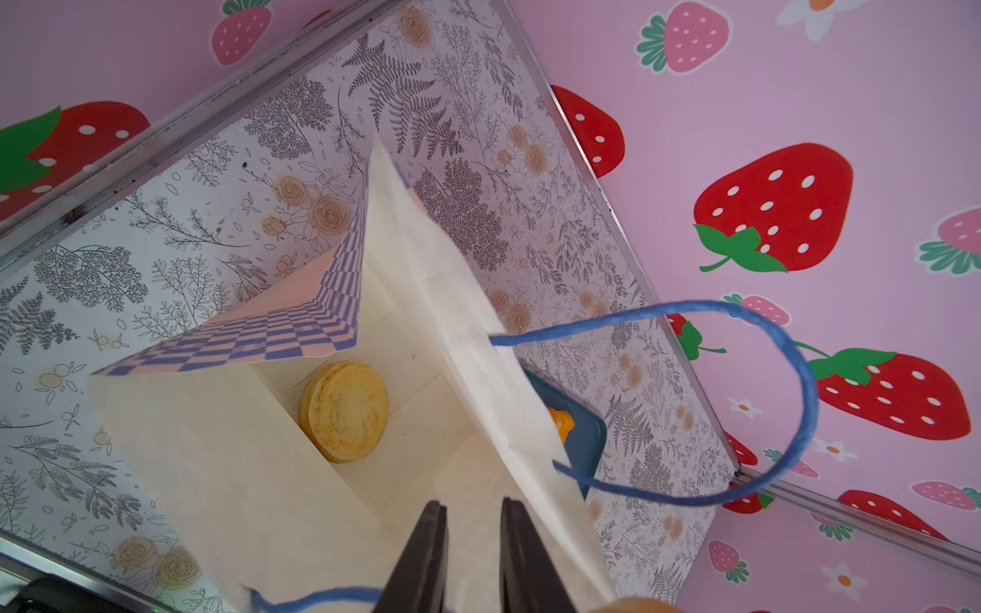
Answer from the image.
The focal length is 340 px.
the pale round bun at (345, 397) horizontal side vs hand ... Left
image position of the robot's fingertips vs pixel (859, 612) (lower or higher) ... Higher
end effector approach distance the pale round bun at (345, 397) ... 20.2cm
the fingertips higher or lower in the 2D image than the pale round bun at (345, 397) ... Lower
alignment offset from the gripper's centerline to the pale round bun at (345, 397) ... 12.9cm to the left; 12.6cm down
